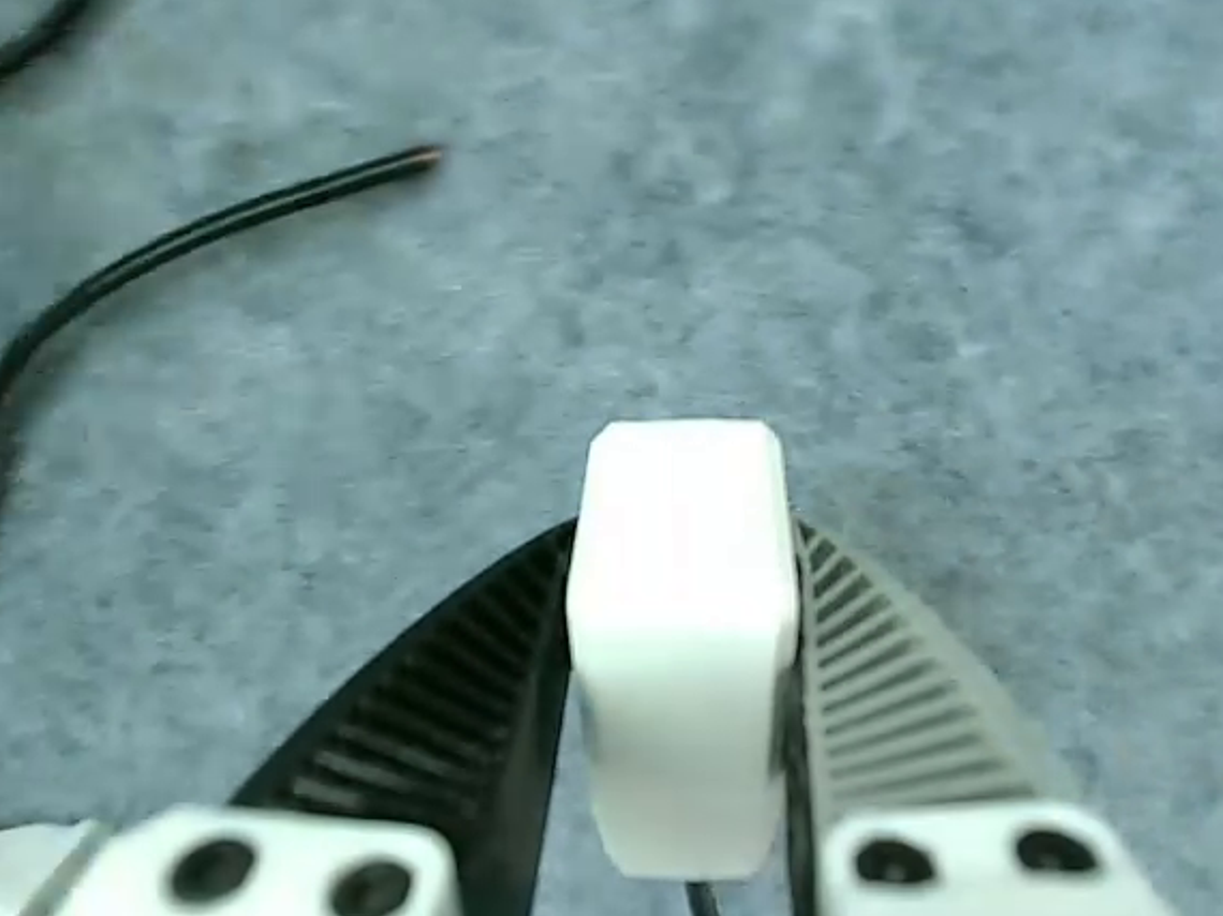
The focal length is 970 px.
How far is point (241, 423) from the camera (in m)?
0.16
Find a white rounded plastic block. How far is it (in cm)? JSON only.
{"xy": [668, 627], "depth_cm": 10.6}
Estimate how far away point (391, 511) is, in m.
0.16
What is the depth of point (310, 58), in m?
0.14
